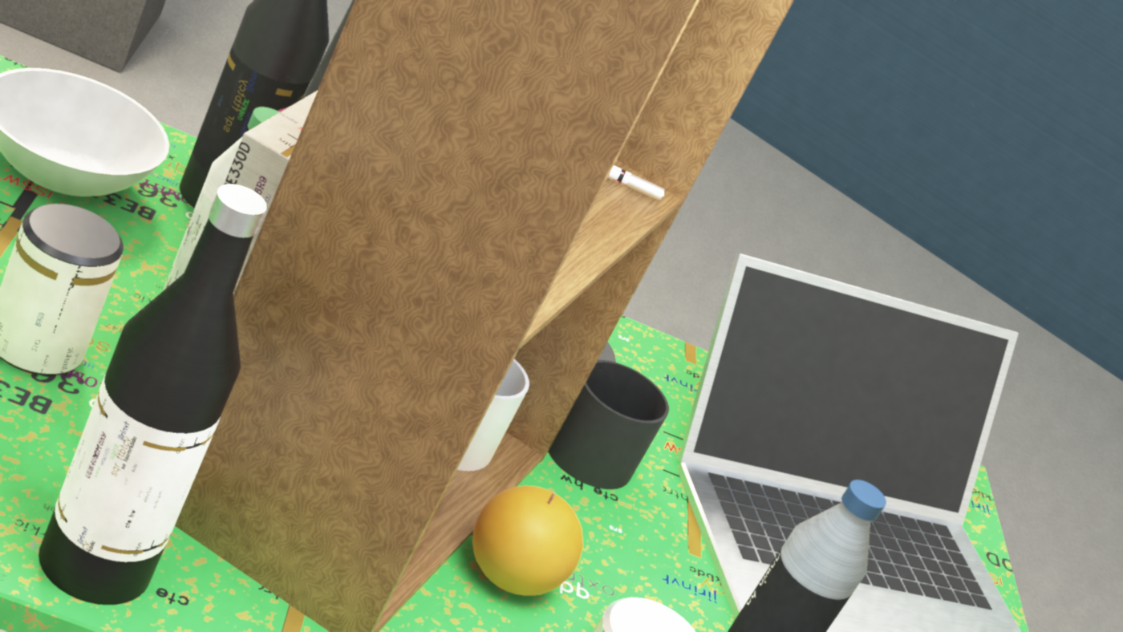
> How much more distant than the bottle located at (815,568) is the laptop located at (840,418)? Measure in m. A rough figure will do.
Approx. 0.3 m
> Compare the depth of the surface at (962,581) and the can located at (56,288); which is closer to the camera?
The can located at (56,288)
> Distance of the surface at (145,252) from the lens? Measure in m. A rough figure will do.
Approx. 1.5 m
